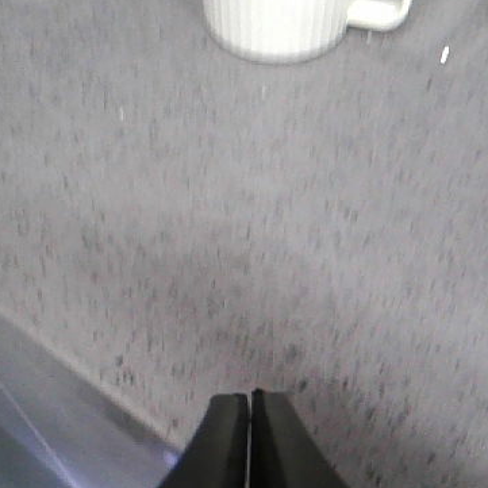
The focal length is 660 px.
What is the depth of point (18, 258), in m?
0.27
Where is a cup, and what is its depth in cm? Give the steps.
Position in the image: (265, 16)
Edge pixels: (206, 17), (406, 17)
Size in the image = 406 - 206 = 200 px
Real size ~ 9.9 cm
Distance from the camera = focal length * real size / size in the image = 660 * 9.9 / 200 = 32.7 cm
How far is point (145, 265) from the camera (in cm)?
26.5
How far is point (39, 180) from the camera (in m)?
0.29
